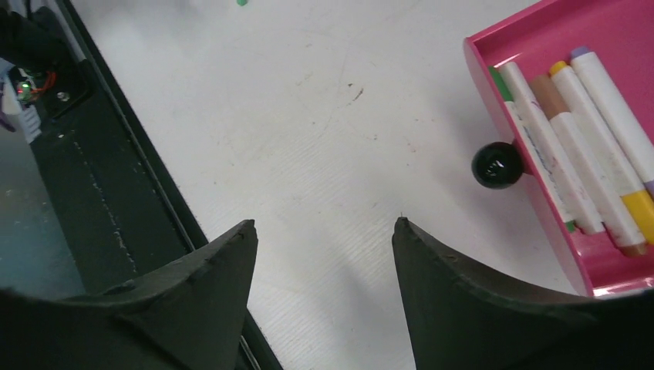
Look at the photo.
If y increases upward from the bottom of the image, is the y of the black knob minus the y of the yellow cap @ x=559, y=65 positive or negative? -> negative
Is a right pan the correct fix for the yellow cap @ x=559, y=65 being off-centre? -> yes
